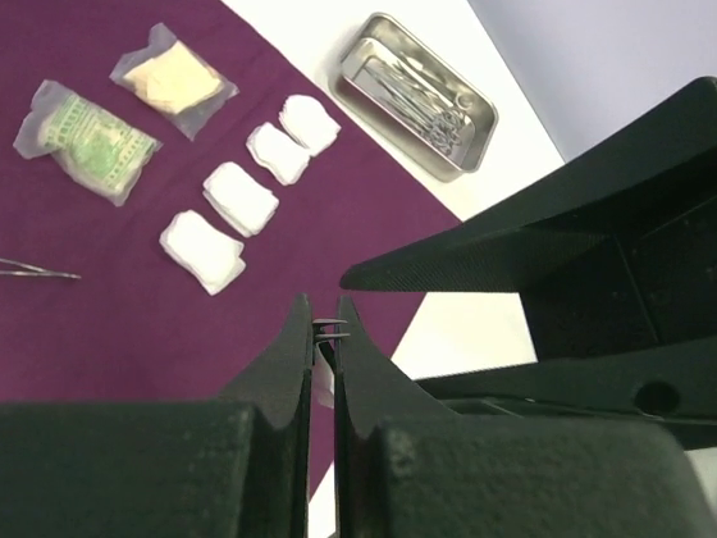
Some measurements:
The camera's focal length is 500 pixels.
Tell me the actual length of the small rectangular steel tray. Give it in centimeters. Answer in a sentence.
Taking its longest dimension, the small rectangular steel tray measures about 24.6 centimeters.
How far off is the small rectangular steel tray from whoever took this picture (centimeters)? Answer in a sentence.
Relative to the camera, the small rectangular steel tray sits at a depth of 72.2 centimeters.
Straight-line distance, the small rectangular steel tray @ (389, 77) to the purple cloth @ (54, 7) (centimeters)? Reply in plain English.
Straight-line distance, the small rectangular steel tray @ (389, 77) to the purple cloth @ (54, 7): 42.9 centimeters.
